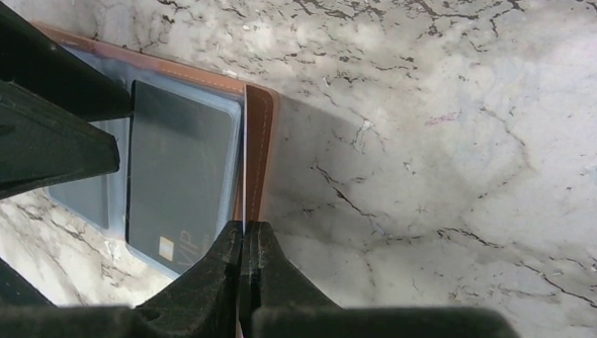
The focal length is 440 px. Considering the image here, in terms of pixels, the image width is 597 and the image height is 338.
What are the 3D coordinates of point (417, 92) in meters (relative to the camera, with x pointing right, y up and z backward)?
(0.037, 0.024, -0.142)

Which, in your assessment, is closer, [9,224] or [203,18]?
[203,18]

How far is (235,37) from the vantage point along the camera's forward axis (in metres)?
0.17

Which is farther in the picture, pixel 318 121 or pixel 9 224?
pixel 9 224

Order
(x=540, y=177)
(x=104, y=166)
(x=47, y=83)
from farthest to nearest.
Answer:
(x=47, y=83) > (x=104, y=166) > (x=540, y=177)

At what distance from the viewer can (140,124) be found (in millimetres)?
194

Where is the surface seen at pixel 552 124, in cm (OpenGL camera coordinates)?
(7.1, 1.2, -12.7)

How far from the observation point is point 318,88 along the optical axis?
0.16 meters

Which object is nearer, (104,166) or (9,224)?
(104,166)

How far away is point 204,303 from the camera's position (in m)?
0.08

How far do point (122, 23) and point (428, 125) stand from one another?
0.14m

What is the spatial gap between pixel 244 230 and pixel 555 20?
0.10 meters

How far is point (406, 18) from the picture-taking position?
0.450 feet

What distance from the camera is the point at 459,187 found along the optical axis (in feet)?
0.47

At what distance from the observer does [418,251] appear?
157 mm

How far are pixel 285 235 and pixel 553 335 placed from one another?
0.10 meters

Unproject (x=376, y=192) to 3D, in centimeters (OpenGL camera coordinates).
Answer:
(2.8, -0.9, -15.8)

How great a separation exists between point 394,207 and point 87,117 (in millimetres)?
135

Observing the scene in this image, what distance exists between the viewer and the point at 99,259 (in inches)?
10.24

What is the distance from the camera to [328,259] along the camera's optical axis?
0.18 meters

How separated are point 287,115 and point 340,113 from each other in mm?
22

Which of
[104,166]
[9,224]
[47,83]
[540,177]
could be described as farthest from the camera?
[9,224]
